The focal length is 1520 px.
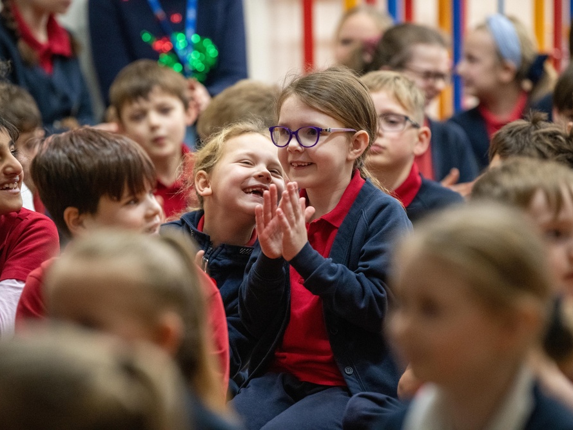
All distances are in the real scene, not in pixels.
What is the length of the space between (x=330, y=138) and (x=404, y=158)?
1386 mm

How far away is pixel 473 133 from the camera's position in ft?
24.3

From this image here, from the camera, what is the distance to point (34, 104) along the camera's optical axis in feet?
21.0

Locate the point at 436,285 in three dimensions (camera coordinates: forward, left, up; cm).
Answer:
(216, -21, -10)

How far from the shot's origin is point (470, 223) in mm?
2176

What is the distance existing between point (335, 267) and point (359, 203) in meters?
0.40

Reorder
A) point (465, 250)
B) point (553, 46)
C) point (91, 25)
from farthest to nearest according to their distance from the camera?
point (553, 46) → point (91, 25) → point (465, 250)

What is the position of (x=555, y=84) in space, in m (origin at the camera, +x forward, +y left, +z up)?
(5.99, -1.06, 0.52)

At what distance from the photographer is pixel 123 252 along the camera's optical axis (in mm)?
2394

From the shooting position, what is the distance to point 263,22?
30.4 ft

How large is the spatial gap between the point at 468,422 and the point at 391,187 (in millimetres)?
3050

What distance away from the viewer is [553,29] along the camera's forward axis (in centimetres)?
1025

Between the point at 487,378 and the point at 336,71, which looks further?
the point at 336,71

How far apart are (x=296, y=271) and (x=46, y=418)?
2.27 meters

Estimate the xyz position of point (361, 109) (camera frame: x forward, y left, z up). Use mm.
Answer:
(4012, -197, 277)

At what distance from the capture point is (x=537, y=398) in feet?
7.35

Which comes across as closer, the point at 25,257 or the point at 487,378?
the point at 487,378

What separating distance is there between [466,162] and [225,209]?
2454 mm

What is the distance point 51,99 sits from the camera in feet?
23.7

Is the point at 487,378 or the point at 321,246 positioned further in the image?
the point at 321,246

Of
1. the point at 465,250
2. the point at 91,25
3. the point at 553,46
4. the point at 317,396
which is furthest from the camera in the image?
the point at 553,46

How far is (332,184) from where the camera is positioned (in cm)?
400

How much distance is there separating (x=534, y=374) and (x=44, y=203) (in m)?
2.27
